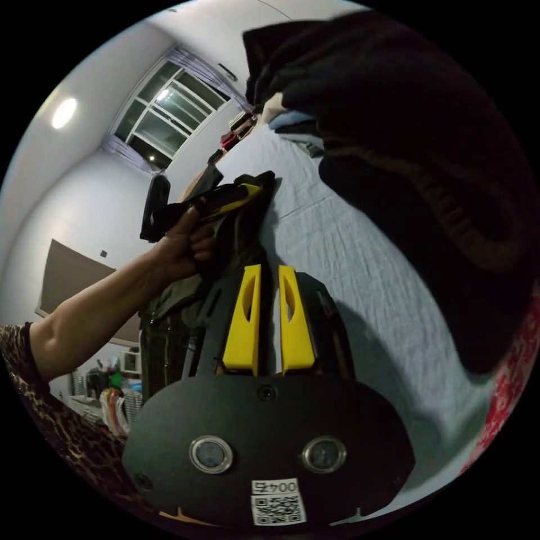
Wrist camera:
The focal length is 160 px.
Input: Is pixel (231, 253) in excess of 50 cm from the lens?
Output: no
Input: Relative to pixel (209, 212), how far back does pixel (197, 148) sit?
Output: approximately 206.1 cm
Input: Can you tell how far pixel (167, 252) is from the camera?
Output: approximately 19.0 cm
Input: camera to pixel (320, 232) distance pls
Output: approximately 18.5 cm
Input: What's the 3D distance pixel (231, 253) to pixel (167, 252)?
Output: approximately 9.5 cm
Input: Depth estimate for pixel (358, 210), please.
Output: approximately 16.3 cm
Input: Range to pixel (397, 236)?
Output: approximately 11.0 cm
